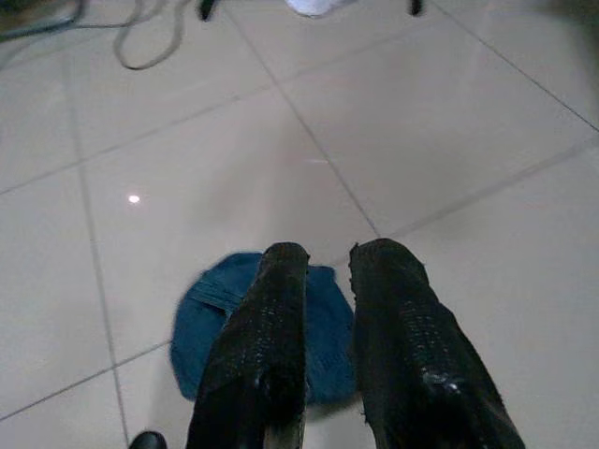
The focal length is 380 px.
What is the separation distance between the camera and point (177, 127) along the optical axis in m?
1.04

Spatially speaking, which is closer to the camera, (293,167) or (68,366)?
(68,366)

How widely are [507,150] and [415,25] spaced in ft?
1.69

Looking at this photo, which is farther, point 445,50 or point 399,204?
point 445,50

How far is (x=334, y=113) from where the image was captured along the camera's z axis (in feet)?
3.31

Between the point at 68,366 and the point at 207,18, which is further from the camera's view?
the point at 207,18

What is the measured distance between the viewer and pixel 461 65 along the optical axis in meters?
1.04

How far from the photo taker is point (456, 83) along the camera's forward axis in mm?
1009

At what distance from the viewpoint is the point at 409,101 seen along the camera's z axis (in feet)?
3.27

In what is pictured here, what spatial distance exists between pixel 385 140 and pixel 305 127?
0.21 m

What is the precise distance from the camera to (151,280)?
83.0 cm

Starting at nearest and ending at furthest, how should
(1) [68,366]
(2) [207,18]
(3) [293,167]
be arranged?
1. (1) [68,366]
2. (3) [293,167]
3. (2) [207,18]

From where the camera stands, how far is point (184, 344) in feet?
2.37

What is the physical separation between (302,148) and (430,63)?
0.45 metres

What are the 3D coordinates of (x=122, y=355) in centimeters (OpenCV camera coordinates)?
(-36.1, 27.1, 75.7)

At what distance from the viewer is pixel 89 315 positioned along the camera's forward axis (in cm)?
80.4

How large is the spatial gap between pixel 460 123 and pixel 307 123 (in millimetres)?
385

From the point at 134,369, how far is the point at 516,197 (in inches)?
34.98

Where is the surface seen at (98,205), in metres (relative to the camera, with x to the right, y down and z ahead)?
(-0.508, -0.039, 0.942)

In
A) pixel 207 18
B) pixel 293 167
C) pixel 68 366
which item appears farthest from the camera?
pixel 207 18

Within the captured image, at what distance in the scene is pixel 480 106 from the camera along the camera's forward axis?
37.96 inches

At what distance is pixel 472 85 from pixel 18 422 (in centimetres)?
126.6

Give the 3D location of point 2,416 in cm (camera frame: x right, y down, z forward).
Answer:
(-57.3, 37.4, 72.4)
